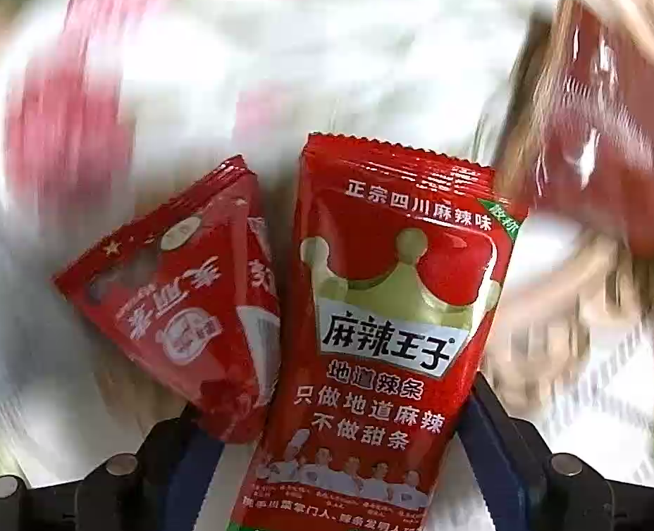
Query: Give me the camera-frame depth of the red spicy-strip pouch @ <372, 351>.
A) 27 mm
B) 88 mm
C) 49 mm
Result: B
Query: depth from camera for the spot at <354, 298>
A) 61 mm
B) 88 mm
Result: B
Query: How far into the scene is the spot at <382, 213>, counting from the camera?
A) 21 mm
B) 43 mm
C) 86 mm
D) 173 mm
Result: C
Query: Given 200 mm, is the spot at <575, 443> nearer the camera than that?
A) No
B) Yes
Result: B
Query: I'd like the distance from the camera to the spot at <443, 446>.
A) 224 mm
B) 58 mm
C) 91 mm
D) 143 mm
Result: C
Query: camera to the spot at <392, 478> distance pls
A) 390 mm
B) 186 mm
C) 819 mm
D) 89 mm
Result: D
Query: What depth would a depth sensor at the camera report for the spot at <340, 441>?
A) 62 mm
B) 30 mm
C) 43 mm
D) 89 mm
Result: D
